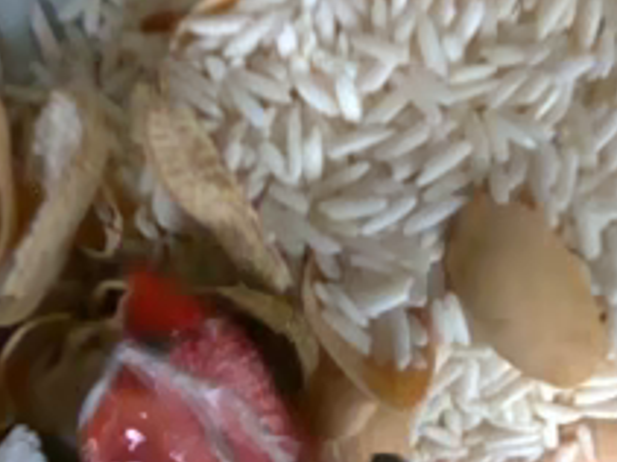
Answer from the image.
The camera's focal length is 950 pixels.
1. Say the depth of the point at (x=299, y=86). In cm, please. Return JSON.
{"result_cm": 9.6}
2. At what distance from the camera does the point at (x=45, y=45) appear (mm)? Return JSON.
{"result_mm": 109}
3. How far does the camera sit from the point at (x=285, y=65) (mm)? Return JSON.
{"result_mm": 97}
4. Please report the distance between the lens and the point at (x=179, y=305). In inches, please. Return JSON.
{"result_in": 4.0}
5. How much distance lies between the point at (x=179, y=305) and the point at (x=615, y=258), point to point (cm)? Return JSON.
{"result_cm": 4.6}
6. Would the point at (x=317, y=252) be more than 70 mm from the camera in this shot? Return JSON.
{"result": true}
